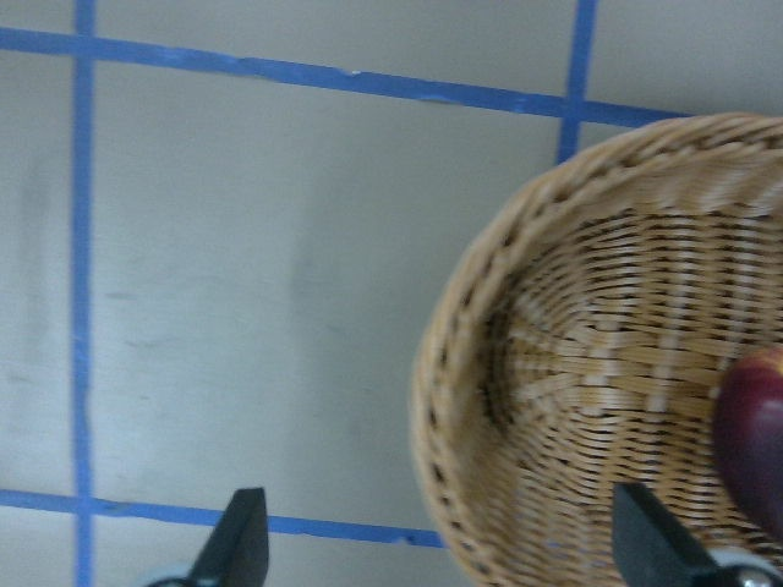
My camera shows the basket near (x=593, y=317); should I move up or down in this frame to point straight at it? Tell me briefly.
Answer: That's a move up.
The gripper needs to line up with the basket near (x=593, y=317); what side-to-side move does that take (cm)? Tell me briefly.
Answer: Something like 8.9 cm right.
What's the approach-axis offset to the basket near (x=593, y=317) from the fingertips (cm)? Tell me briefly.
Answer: The basket near (x=593, y=317) is 13.3 cm ahead.
